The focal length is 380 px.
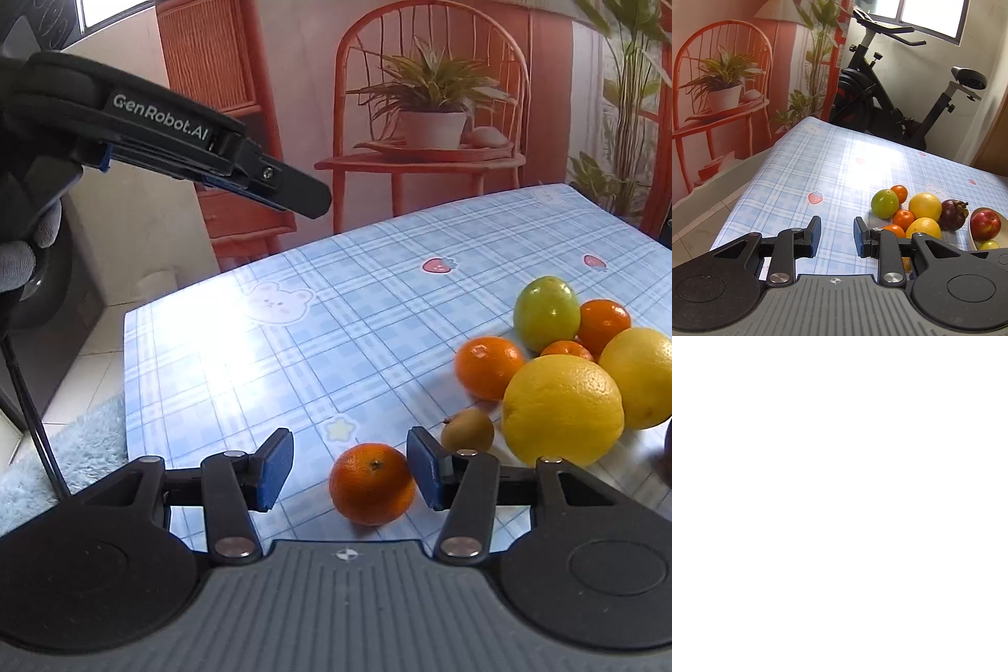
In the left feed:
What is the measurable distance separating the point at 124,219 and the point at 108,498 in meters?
1.341

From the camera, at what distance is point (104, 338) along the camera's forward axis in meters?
1.238

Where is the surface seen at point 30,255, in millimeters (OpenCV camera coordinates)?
(-130, -35, 123)

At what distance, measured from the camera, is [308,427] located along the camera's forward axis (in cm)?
20.9

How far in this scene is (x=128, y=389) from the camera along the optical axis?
0.250 meters

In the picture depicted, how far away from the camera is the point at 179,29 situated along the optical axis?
1.755 feet

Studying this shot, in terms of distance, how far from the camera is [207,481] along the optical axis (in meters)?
0.078

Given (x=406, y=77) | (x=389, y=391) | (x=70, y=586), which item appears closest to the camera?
(x=70, y=586)

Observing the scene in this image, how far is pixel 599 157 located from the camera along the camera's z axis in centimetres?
68.6

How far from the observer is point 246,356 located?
0.859ft

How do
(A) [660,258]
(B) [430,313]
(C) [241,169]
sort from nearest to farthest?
(C) [241,169], (B) [430,313], (A) [660,258]

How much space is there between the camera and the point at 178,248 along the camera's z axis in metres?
1.210

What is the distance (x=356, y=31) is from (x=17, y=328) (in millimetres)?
1159

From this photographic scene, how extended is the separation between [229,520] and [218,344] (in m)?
0.223

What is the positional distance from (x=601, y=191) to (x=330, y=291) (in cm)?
84.9

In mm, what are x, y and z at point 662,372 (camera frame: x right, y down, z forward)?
(161, 17, 140)

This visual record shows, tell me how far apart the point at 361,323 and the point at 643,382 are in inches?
7.36

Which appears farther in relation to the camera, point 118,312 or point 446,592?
point 118,312

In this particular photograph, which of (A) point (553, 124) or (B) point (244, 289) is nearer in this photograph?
(B) point (244, 289)

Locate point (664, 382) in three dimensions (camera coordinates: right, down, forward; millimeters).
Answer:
(162, 23, 138)

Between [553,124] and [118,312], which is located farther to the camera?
[118,312]

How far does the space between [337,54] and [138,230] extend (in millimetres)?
901

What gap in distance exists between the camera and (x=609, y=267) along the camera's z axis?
0.963ft
